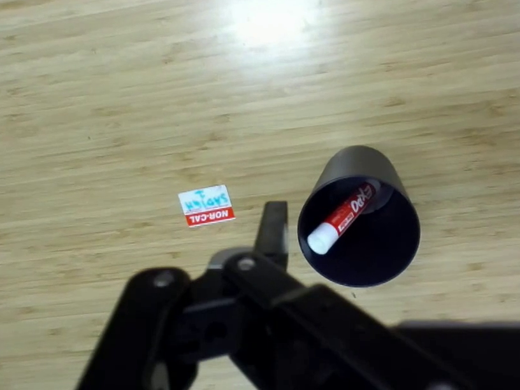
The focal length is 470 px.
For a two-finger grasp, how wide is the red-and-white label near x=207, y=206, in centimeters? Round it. 5 cm
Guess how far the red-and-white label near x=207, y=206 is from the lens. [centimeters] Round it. 47 cm
